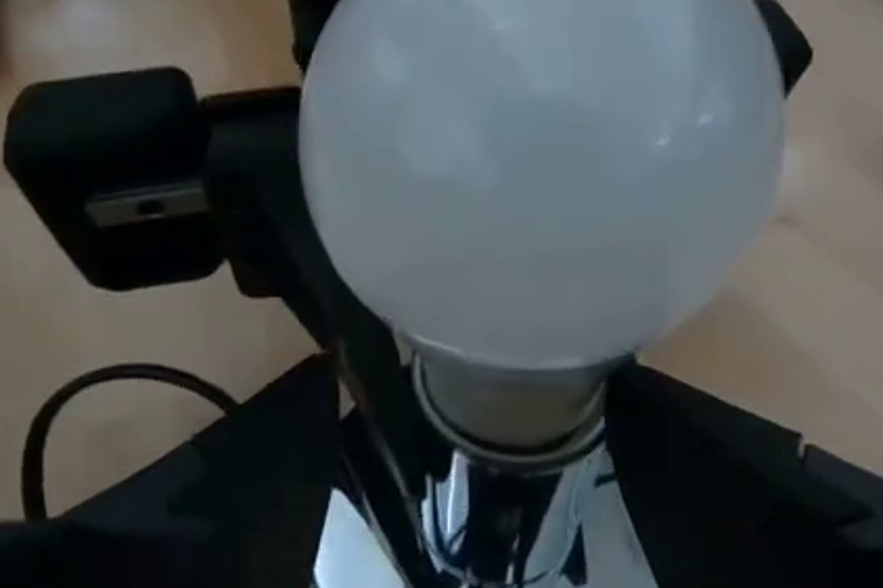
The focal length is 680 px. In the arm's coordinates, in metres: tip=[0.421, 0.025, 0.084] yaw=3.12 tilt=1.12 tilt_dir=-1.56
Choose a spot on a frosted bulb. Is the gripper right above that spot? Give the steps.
Frosted bulb: pixel (540, 143)
Spot straight below the gripper: (471, 377)
Offset right in the picture ≈ 0.005 m
Offset up in the picture ≈ -0.010 m (measured in the arm's xy plane; from this camera angle, the point appears above the landing spot)
Picture right, in the arm's axes = (cos(yaw), sin(yaw)) = (cos(3.12), sin(3.12)) = (-1.000, 0.022)
Picture up, in the arm's axes = (-sin(yaw), cos(yaw)) = (-0.022, -1.000)
Move = offset right × picture right + offset up × picture up = 0.005 × (-1.000, 0.022) + (-0.010) × (-0.022, -1.000) = (-0.005, 0.010) m
New position = tip + move = (0.421, 0.025) + (-0.005, 0.010) = (0.416, 0.035) m
Length of the move = √((-0.005)² + 0.010²) = 0.011 m
Lined up (within 0.02 m)? 0.011 < 0.02, so yes
